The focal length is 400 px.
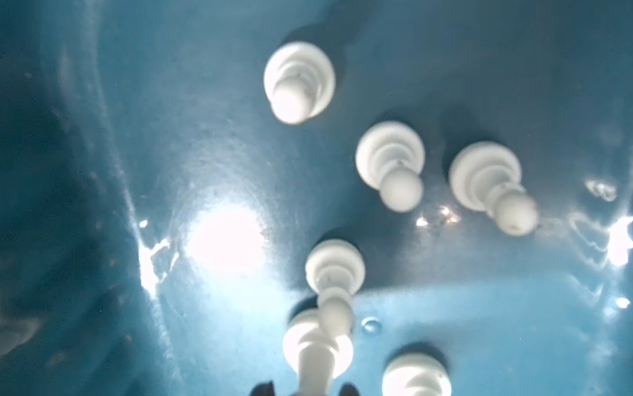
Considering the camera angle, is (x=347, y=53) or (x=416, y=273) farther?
(x=416, y=273)

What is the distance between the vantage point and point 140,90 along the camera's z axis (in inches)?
3.71

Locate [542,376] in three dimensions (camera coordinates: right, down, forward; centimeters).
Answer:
(6.8, 5.0, 12.6)

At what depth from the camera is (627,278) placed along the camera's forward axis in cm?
10.8

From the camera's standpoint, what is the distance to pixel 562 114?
0.304 ft

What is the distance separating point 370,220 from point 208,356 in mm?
67

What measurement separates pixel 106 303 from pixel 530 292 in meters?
0.12

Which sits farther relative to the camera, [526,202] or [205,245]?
[205,245]

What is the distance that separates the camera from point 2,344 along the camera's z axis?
80 mm

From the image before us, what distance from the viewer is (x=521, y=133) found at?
95 millimetres

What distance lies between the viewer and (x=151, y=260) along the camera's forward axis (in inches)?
4.49

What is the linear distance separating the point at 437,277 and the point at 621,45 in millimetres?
66

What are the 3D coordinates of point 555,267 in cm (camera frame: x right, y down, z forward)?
(6.4, 1.7, 11.0)

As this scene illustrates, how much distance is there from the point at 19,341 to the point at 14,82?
0.05 m

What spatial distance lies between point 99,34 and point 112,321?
7.1 centimetres

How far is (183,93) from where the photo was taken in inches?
3.71

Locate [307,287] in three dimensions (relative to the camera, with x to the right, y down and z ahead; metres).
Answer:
(-0.003, 0.024, 0.117)

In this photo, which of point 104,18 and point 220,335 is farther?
point 220,335

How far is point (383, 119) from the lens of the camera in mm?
95

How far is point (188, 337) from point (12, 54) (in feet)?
0.28

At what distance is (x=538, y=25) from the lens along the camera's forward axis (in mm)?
85
